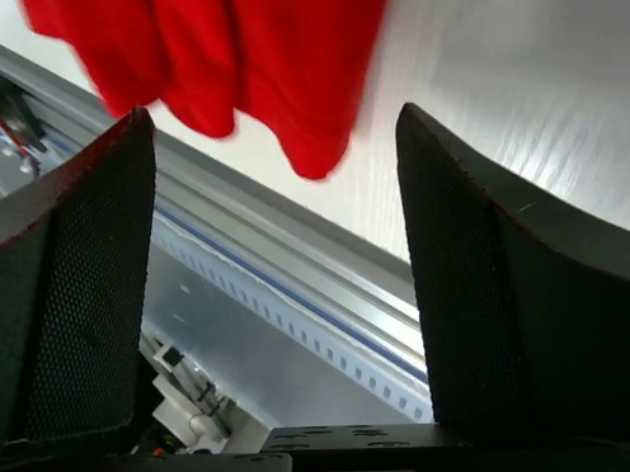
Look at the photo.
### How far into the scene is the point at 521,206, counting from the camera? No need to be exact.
Approximately 8 cm.

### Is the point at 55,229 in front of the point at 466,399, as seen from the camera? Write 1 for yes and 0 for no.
1

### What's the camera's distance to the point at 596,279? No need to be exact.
Approximately 6 cm.

